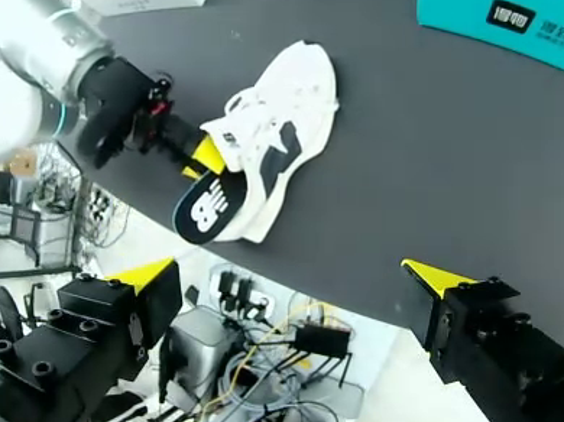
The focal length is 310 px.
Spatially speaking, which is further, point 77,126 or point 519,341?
point 77,126

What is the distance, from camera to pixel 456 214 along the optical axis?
344 millimetres

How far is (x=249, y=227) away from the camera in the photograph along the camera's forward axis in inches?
15.24

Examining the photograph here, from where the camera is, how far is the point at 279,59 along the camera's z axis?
0.362 m

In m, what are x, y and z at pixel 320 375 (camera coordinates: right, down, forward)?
(0.135, 0.625, 1.031)

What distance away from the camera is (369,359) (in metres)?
1.025

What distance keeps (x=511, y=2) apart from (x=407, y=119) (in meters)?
0.209

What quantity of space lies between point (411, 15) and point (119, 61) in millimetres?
400

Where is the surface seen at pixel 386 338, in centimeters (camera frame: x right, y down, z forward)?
(37.1, 48.2, 100.8)

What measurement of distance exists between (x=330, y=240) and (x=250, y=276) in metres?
0.809

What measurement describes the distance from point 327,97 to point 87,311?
0.354 metres

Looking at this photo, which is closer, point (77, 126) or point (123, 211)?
point (77, 126)

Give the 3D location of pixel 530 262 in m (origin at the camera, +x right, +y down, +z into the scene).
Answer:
(0.325, 0.086, 0.306)

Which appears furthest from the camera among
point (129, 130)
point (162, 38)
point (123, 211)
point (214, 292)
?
point (123, 211)

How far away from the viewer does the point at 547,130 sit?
0.288 m

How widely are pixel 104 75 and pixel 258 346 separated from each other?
3.560ft

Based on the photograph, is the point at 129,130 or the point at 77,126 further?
the point at 77,126

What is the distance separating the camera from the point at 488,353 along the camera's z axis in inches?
2.10

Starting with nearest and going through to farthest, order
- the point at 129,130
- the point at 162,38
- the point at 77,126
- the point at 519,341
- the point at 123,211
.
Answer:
1. the point at 519,341
2. the point at 129,130
3. the point at 162,38
4. the point at 77,126
5. the point at 123,211

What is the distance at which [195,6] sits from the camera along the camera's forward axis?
0.486 meters

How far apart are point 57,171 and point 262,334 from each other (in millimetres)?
1742

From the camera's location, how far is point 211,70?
0.469 meters

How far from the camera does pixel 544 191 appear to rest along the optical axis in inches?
11.63
